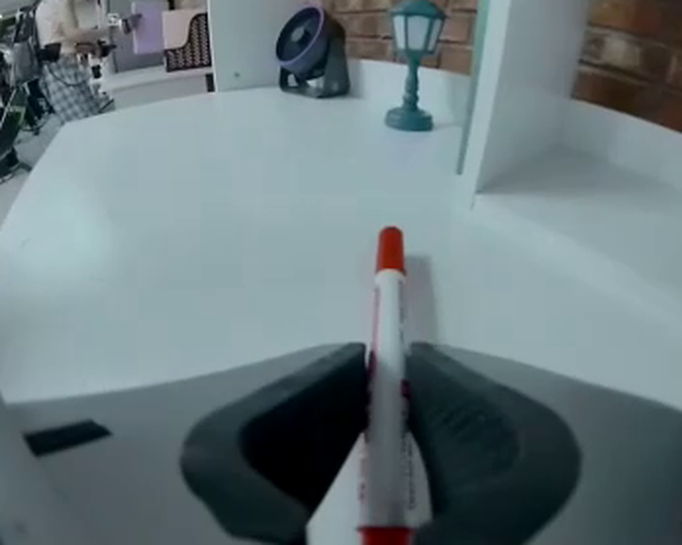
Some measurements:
farther one between pixel column 140, row 275 and pixel column 606, row 120: Pixel column 606, row 120.
viewer distance to pixel column 655, row 222: 16.8 centimetres.
pixel column 641, row 53 camera range: 19.3 centimetres.
pixel column 424, row 367 depth value: 10.4 centimetres.
pixel column 641, row 53 → pixel column 655, row 222 length: 27.2 centimetres.
pixel column 651, row 134 z distance from camera: 20.0 centimetres.
pixel column 426, row 271 camera range: 16.5 centimetres.
